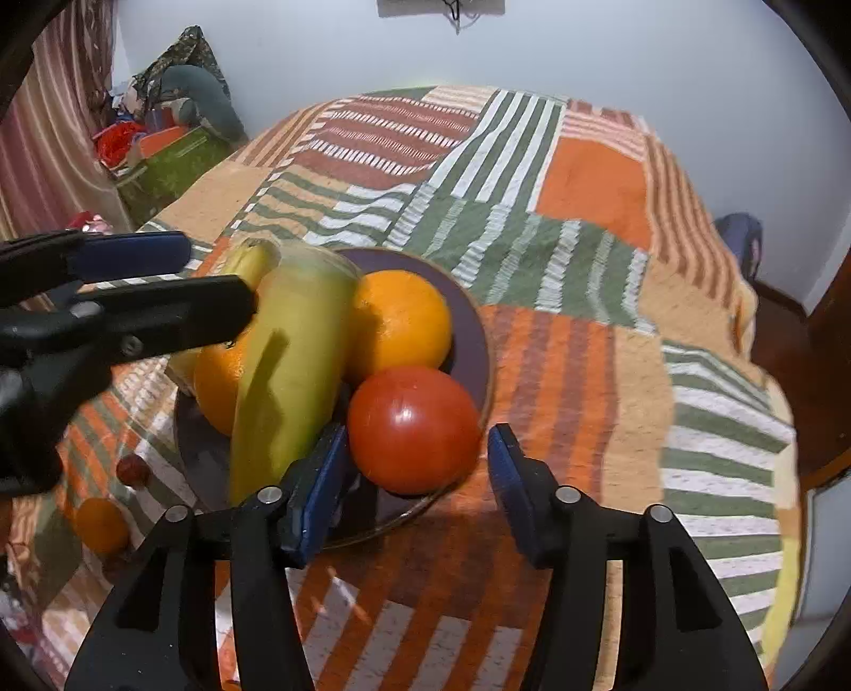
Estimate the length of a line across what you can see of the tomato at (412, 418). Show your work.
Physical span ≈ 4.5 cm
Edges: (406, 366), (422, 494)
Apparent span = √((422 − 406)² + (494 − 366)²) = 129 px
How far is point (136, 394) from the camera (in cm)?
16.8
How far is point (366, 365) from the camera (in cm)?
14.0
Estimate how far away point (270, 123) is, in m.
1.06
